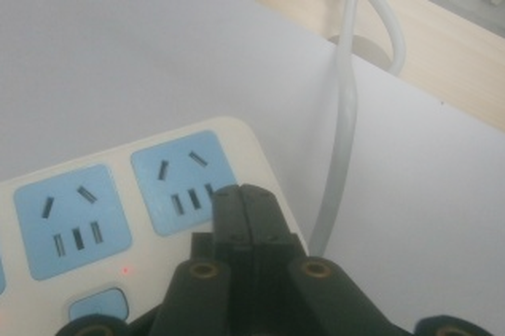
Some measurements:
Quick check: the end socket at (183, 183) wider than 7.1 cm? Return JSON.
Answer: {"result": false}
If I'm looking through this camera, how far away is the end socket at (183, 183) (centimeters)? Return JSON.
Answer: {"result_cm": 12.6}
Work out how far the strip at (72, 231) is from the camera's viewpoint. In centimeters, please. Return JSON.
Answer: {"result_cm": 11.7}
